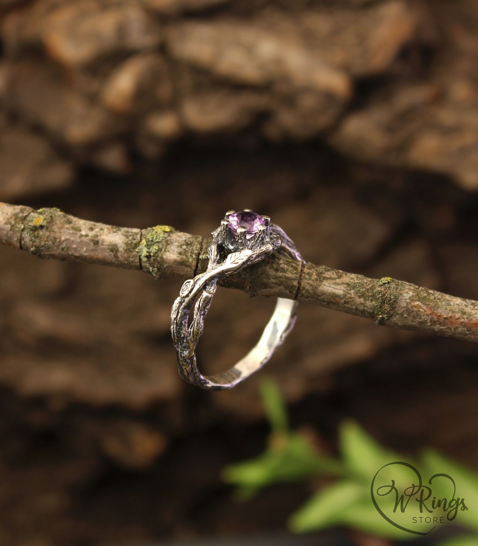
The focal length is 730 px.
i need the depth for the silver ring at pixel (227,261)
Tell me briefly. -> Depth: 9.0 centimetres.
how big is the silver ring at pixel (227,261) lengthwise
Tell me briefly. -> About 2.3 centimetres.
depth from camera for the purple faceted stone at pixel (245,223)
Tell me briefly. -> Estimated at 9.3 centimetres.
